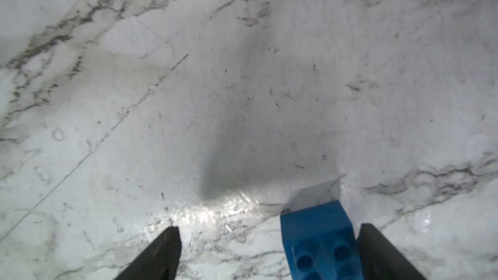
Q: lateral delta fingertips to the blue brick
A: 21 mm to the right
